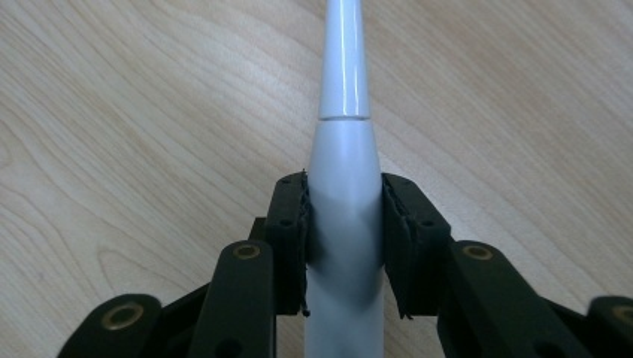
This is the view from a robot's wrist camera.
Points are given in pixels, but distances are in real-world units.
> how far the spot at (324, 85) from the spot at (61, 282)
Approximately 132 mm.
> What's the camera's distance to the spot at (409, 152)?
Approximately 127 mm.
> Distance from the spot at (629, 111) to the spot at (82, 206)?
Approximately 220 mm.
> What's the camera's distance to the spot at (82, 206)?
Approximately 132 mm.
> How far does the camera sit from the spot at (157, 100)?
Approximately 132 mm.
